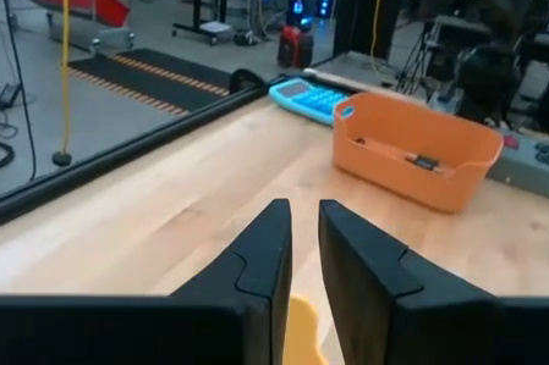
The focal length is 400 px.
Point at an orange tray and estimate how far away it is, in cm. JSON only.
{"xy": [412, 149], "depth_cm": 58.0}
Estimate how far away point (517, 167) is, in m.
0.560
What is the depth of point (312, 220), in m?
0.438
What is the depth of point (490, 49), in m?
0.628
